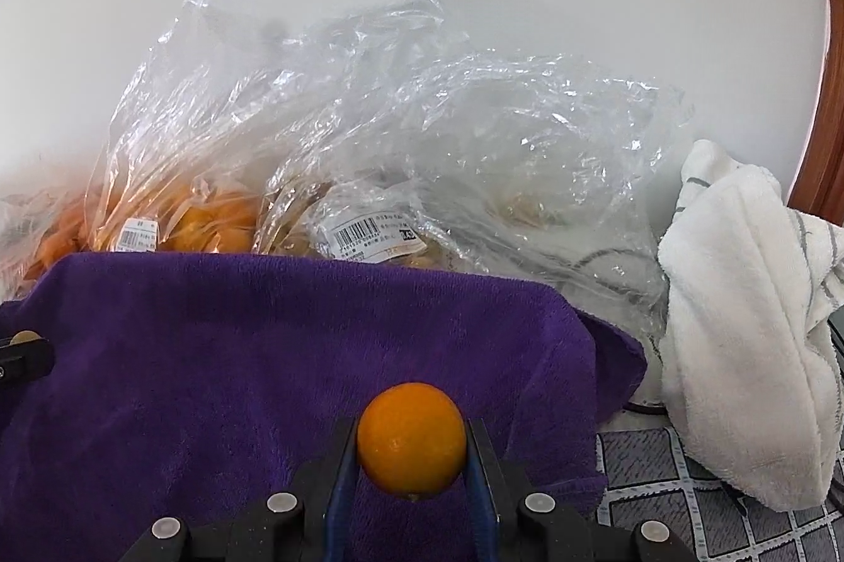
(1) how far is the bundled white cloth at (734, 284) from the purple towel at (201, 375) in real life
Report lengths in centimetres.
Solution: 26.1 cm
(2) How far does the yellow-brown round fruit at (411, 432) lie from the point of view of this shot? Report lengths in centimetres.
Solution: 9.7 cm
(3) Determine whether the yellow-brown round fruit at (411, 432) is narrower than 5 cm. (yes/no)
Solution: yes
